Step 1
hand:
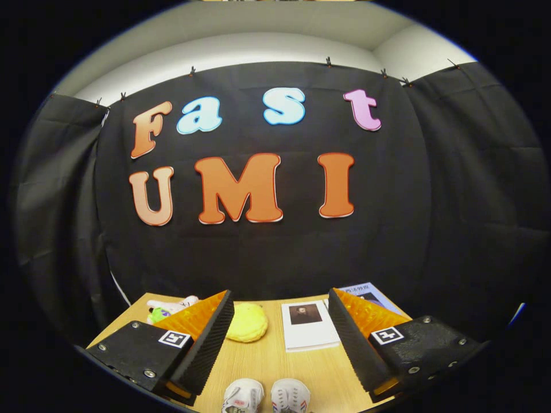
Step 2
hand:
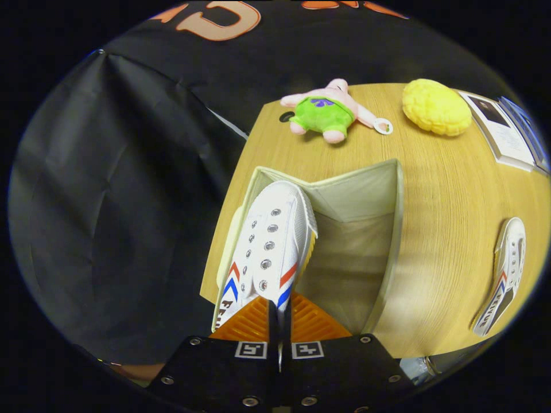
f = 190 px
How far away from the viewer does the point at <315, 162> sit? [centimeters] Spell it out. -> forty-one centimetres
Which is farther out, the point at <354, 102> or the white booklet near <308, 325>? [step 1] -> the point at <354, 102>
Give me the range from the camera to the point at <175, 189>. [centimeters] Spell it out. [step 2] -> fifty-nine centimetres
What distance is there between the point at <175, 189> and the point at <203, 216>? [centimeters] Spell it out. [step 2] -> sixteen centimetres
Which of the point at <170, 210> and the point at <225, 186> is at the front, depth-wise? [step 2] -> the point at <170, 210>
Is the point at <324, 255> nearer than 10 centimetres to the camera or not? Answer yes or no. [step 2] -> no
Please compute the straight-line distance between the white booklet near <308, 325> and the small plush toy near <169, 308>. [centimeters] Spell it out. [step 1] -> forty-four centimetres
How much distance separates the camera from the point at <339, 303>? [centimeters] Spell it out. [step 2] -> twenty-eight centimetres
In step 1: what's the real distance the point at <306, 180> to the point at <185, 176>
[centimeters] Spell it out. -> forty-eight centimetres
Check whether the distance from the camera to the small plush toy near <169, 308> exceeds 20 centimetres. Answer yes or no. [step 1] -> yes
